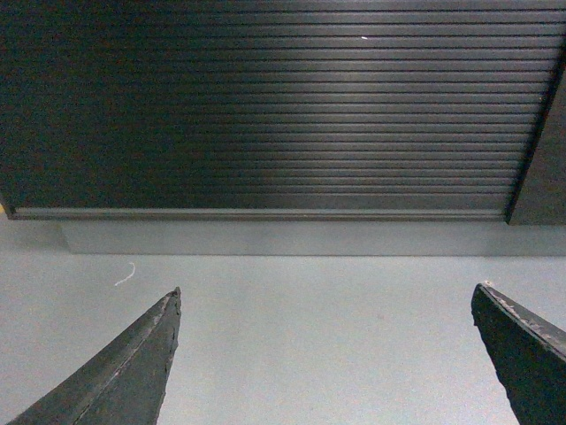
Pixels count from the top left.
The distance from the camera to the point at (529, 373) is 3.0 in.
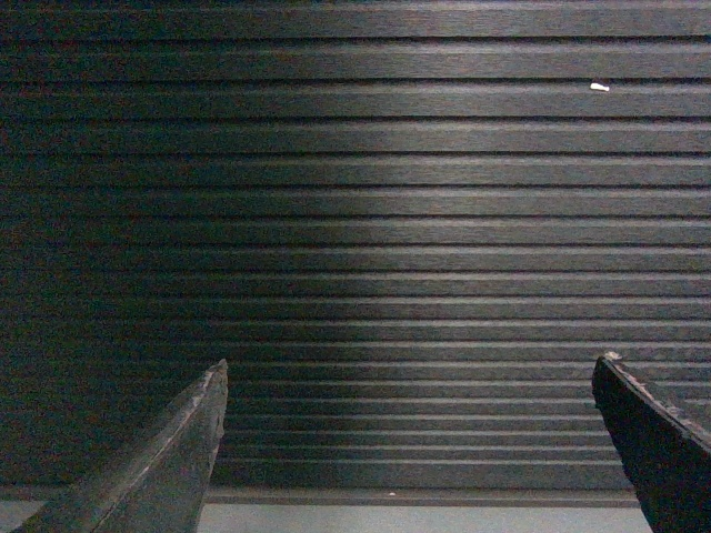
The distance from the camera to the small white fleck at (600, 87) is 10.7 in.
